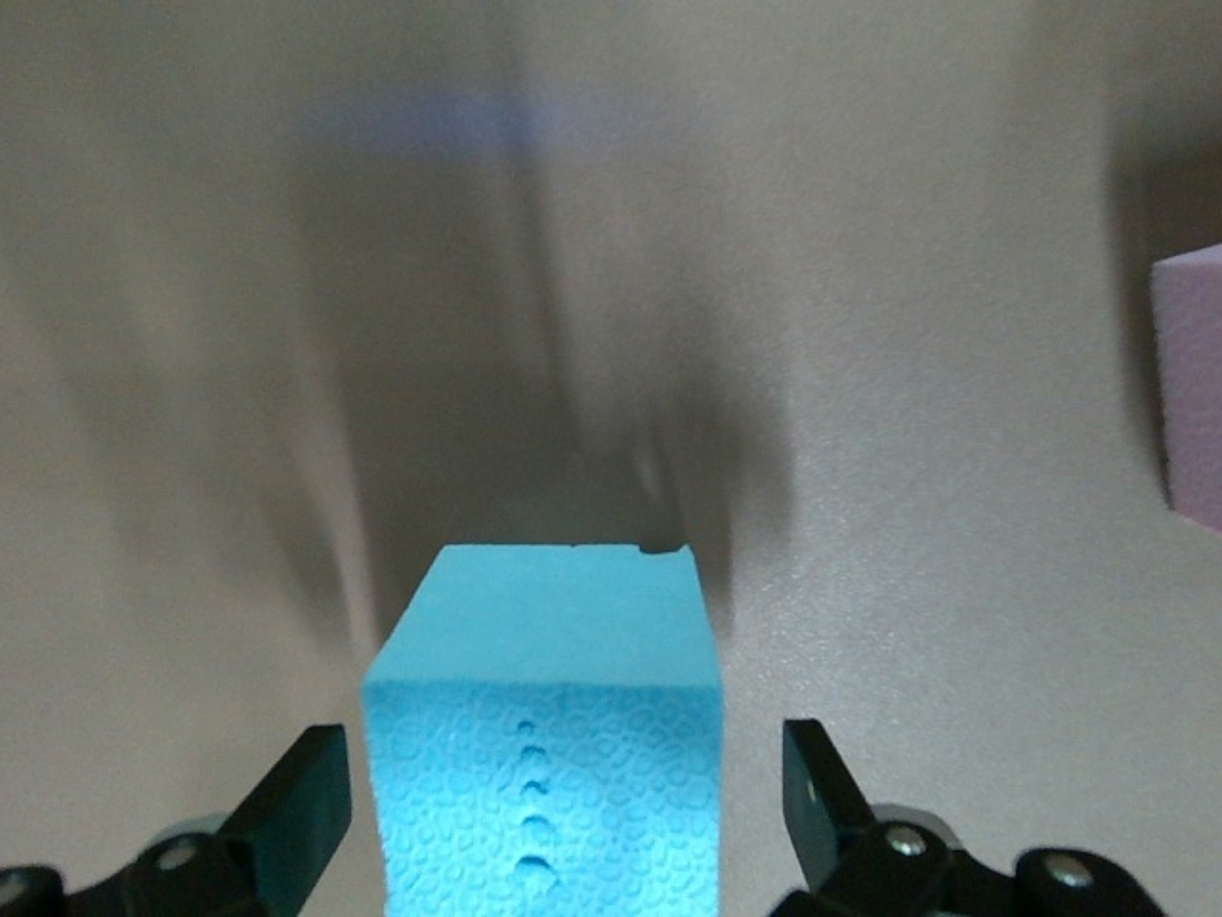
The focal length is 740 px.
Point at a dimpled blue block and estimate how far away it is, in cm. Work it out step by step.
Position in the image: (541, 696)
Edge pixels: (367, 731), (720, 731)
Apparent span = 720 − 367 = 353 px
True span ≈ 5.6 cm
Distance = focal length × true span ÷ apparent span = 740 × 5.6 ÷ 353 = 11.7 cm
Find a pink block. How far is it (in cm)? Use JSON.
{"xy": [1190, 277], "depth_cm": 15.1}
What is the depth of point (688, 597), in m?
0.149
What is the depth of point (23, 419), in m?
0.167
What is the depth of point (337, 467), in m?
0.171
